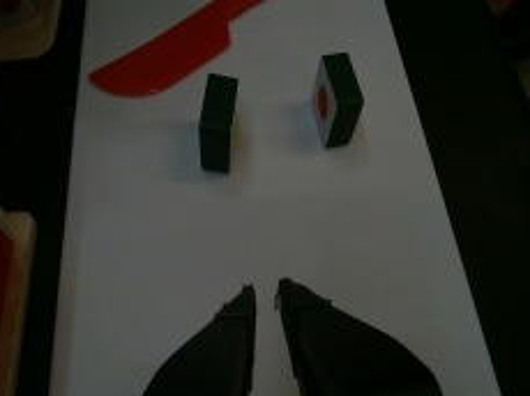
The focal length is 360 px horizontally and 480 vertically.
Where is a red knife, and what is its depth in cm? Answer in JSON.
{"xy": [171, 56], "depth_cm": 25.6}
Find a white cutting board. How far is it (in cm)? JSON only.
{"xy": [157, 245], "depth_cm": 21.1}
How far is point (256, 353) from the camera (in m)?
0.193
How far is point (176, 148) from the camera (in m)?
0.234
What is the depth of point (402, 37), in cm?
28.8
